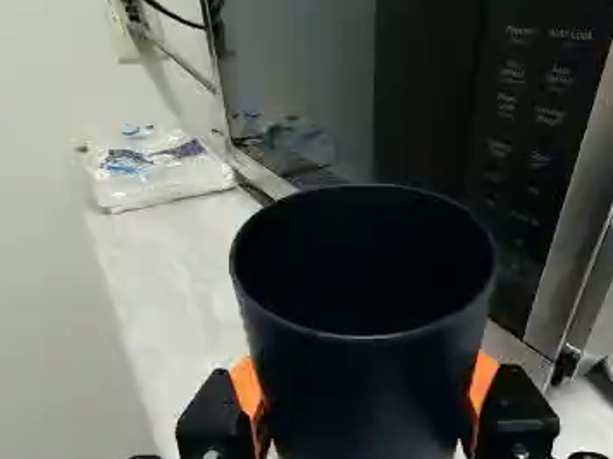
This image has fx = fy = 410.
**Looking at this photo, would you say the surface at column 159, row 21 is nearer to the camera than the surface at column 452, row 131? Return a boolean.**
False

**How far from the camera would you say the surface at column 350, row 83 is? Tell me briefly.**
The camera is 30.6 centimeters from the surface at column 350, row 83.

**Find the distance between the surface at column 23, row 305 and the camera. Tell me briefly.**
Around 69.9 centimeters.

